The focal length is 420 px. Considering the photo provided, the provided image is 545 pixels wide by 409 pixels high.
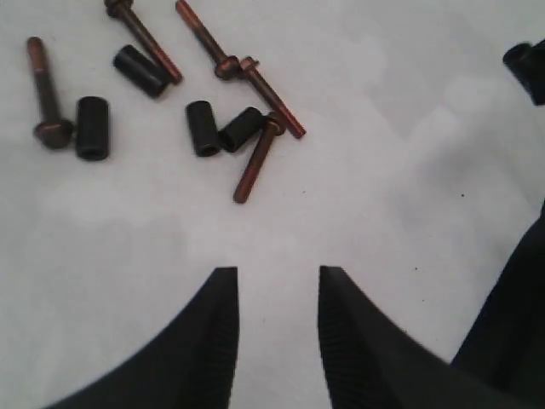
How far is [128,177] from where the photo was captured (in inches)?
9.83

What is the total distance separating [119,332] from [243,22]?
0.25 metres

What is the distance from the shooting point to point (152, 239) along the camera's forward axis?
241mm

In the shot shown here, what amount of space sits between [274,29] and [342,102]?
0.09 m

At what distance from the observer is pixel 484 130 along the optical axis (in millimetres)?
436

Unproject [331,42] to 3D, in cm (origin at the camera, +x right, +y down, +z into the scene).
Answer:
(5.4, -13.2, 38.7)

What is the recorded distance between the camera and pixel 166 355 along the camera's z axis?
74mm

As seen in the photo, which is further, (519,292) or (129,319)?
(519,292)

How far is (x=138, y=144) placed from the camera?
0.858ft

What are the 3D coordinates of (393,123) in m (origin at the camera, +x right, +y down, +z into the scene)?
(0.108, -0.056, 0.378)

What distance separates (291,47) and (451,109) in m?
0.18

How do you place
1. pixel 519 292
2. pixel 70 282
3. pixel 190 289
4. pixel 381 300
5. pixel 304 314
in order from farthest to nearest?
1. pixel 519 292
2. pixel 381 300
3. pixel 304 314
4. pixel 190 289
5. pixel 70 282

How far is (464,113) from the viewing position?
433 millimetres

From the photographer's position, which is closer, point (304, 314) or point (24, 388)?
point (24, 388)

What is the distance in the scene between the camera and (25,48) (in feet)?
0.83

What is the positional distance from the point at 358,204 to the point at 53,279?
0.685 feet

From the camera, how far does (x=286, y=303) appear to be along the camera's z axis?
26.1cm

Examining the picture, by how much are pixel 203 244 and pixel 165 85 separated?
4.27 inches

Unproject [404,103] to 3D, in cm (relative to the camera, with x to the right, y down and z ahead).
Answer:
(12.3, -7.8, 39.7)

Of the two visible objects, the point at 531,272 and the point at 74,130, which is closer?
the point at 74,130

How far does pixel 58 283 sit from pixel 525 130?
478 mm

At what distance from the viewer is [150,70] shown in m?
0.27

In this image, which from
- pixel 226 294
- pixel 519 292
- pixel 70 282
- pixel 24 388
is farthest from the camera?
pixel 519 292
